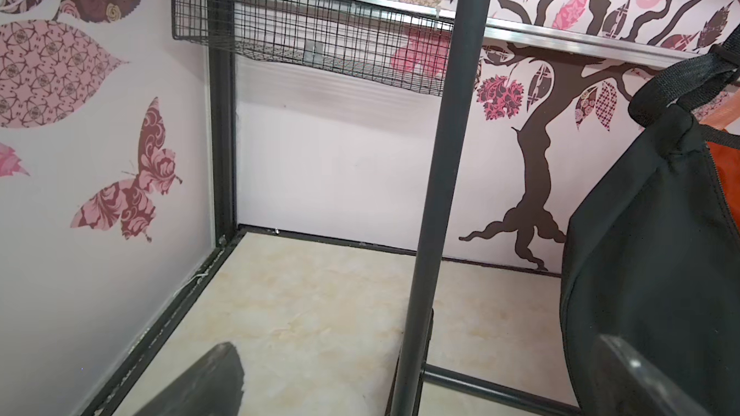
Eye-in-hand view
How far apart are the jaw tips and the rack pole near (440, 183)?
[1] 4.3 inches
[2] 13.6 inches
[3] 7.7 inches
3
